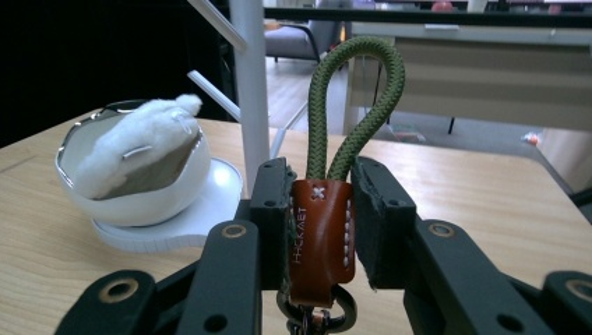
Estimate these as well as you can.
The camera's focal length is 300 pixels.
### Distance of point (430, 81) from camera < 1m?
no

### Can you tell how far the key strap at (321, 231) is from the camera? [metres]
0.086m

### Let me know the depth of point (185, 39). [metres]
1.313m

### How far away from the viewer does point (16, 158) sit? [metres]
0.450m

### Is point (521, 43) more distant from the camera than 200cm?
no

